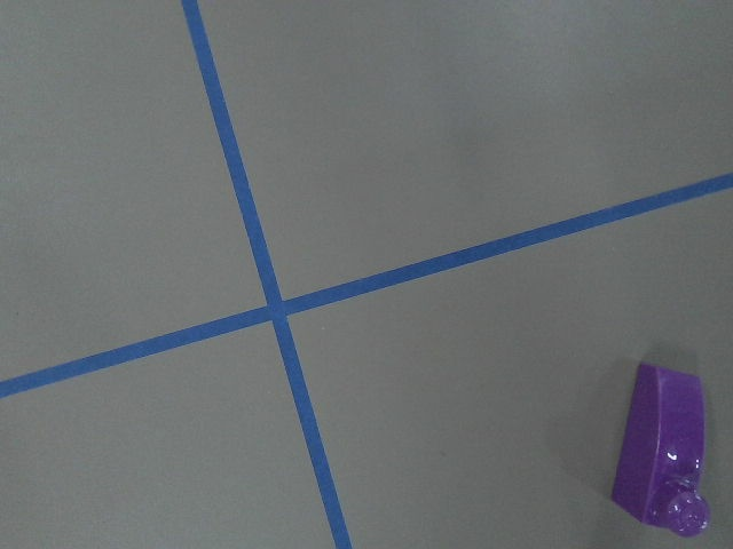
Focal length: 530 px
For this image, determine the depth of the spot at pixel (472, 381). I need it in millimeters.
353 millimeters
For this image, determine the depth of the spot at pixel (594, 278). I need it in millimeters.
359 millimeters
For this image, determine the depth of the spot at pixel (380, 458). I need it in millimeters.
348 millimeters
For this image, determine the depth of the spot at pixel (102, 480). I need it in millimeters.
338 millimeters
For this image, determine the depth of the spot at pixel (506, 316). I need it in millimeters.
355 millimeters
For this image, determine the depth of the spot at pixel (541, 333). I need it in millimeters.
356 millimeters
